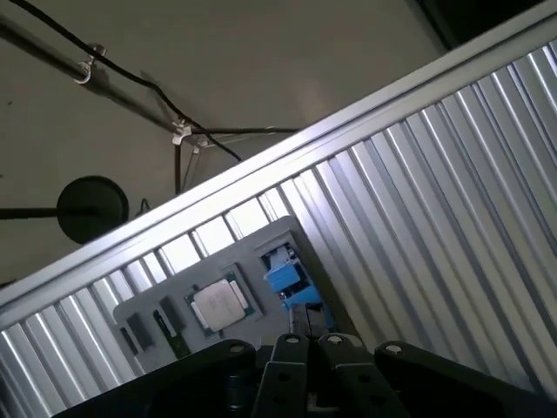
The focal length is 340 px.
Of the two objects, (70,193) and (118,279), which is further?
(70,193)

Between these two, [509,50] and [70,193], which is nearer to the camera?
[509,50]

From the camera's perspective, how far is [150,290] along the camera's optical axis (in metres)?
0.34

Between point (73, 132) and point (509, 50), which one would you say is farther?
point (73, 132)

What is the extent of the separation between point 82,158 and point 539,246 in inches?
51.38

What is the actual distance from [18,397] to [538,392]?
539 millimetres

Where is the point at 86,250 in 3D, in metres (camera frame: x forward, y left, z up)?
(0.348, 0.199, -0.041)

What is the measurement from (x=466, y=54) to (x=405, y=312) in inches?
10.52

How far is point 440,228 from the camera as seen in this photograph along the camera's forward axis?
0.34 meters

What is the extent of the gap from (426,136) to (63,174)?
1.26 m

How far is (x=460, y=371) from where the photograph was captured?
0.09m

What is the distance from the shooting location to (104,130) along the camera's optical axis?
118.9 cm

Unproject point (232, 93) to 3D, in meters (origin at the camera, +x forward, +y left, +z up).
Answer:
(1.168, 0.163, 0.403)

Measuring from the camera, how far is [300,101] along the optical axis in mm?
1167

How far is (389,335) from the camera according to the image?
0.35m

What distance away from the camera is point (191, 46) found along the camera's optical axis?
3.820ft

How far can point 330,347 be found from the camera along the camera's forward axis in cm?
10.4

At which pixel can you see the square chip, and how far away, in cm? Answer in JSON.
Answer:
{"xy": [222, 305], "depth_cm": 32.7}
